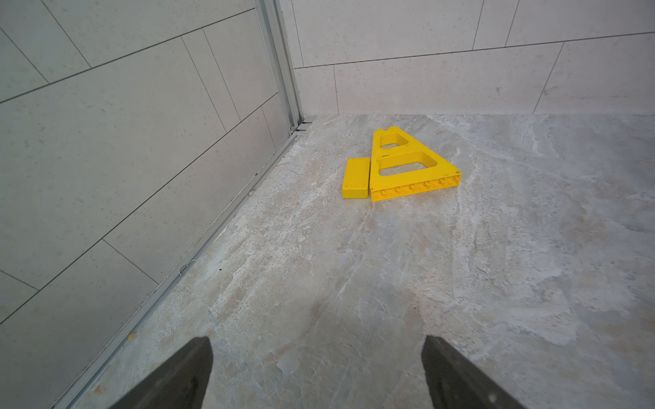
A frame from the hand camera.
> From the jaws, how far left or right is the yellow triangular bracket? Reply in plain English.
The left-right offset of the yellow triangular bracket with respect to the end effector is 0.130 m to the right.
> Would moving the gripper 0.2 m in its pointing direction leave it still before the yellow triangular bracket?
No.
